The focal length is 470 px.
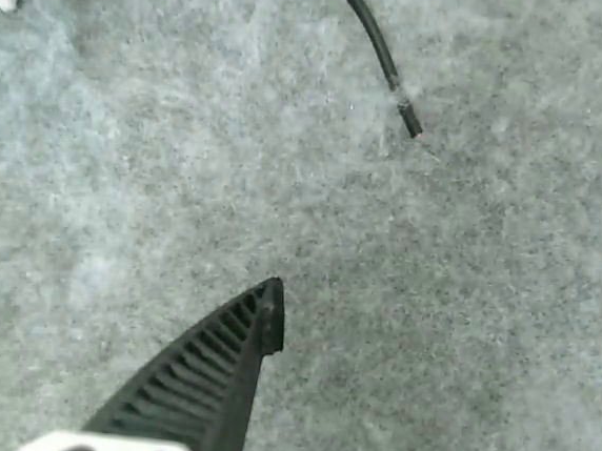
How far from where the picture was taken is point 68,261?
138mm

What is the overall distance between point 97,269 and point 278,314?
0.187 ft

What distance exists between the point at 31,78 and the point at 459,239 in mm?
135

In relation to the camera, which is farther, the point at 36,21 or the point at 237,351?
the point at 36,21

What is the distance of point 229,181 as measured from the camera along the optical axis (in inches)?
5.55

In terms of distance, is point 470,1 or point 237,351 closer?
point 237,351

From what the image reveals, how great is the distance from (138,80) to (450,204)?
0.330ft

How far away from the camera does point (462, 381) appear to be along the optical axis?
13.8 centimetres

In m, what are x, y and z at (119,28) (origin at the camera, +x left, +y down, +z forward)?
(0.054, -0.059, 0.145)

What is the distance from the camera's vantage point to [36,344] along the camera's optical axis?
135mm

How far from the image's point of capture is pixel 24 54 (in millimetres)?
143

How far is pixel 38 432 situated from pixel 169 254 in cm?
5.9

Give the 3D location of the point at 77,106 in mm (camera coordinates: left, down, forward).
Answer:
(65, -35, 142)

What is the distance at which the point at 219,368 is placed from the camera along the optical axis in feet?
0.320

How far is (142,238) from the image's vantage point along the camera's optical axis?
13.9 centimetres

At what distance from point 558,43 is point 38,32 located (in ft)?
0.524

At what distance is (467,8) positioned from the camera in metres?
0.148

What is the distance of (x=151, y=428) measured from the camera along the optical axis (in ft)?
0.267

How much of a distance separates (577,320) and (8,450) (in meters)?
0.166

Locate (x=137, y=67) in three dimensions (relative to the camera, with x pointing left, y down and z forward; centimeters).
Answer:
(4.9, -4.7, 14.4)
